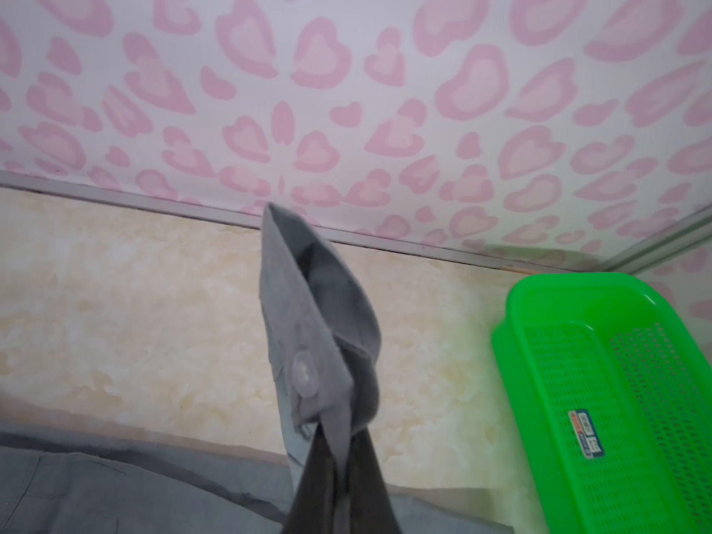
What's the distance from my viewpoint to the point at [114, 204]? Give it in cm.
Looks like 42.6 centimetres.
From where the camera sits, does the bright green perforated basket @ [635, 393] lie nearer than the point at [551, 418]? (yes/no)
No.
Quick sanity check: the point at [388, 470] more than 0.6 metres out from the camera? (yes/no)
No.
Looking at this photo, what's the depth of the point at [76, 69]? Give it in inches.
11.9 inches or so.
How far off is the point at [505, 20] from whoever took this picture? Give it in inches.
The point at [505, 20] sits about 10.7 inches away.
